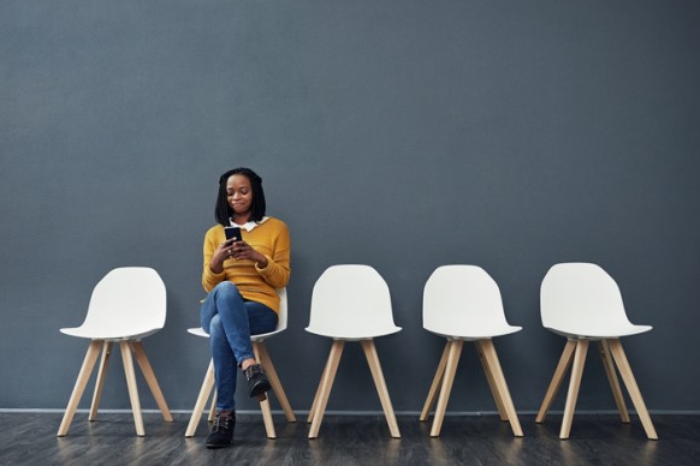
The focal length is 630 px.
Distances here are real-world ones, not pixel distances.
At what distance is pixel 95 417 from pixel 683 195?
3453mm

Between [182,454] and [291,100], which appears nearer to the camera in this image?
[182,454]

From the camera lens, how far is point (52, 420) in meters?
3.31

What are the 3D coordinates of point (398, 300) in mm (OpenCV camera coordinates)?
(273, 381, 3546)

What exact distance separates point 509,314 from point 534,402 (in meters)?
0.50

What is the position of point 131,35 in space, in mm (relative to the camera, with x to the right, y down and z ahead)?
(-1286, -1166, 3732)

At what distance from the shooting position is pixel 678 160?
3567mm

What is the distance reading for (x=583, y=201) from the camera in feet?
11.7

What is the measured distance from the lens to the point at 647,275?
11.6 ft

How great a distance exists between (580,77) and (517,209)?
847mm

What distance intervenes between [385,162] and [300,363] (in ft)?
4.04

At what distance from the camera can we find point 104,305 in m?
3.42

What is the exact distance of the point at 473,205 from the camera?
3.59 m

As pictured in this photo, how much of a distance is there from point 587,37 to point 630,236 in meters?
1.16

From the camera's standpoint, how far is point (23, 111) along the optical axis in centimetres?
374

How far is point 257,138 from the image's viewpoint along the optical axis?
3.66 meters

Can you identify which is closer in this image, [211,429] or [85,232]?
[211,429]

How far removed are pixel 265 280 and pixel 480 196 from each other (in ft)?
4.36

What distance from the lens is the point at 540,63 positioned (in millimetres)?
3633

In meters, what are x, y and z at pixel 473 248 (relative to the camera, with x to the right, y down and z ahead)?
(0.70, 0.08, 3.57)

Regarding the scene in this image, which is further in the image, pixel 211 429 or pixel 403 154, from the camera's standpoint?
pixel 403 154
